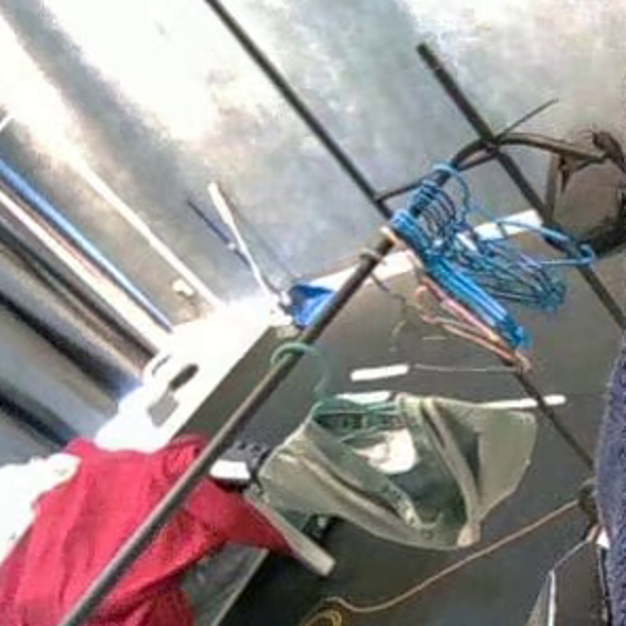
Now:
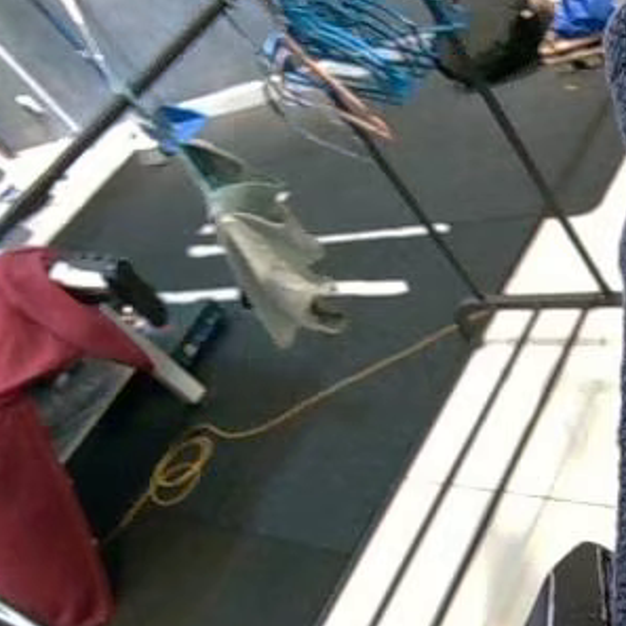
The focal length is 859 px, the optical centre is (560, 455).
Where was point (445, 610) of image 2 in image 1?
out of view
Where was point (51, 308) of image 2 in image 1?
[201, 499]
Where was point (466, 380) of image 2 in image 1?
hidden
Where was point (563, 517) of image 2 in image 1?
out of view
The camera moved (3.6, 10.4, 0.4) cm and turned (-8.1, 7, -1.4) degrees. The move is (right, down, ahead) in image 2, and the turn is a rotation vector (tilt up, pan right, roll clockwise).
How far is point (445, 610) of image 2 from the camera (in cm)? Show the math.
In image 1: out of view, so can't triangulate
Depth by eye ≈ 127.6 cm
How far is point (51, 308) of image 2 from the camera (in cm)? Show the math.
In image 1: (201, 499)
Lens distortion: small
With the camera's turn undone = (201, 499) rotated by (8.1, -7, 1.4) degrees = (69, 365)
Disparity in y = 365 − 308 = 57 px
Pixels from centre = 365 − 455 = -90 px
Depth = (focal length × move down − pixels from centre × move ahead) / disparity = (859 × 10.4 − (-90) × 0.4) / 57 = (8933.6 − (-36)) / 57 = 8969.6 / 57 = 157.4 cm
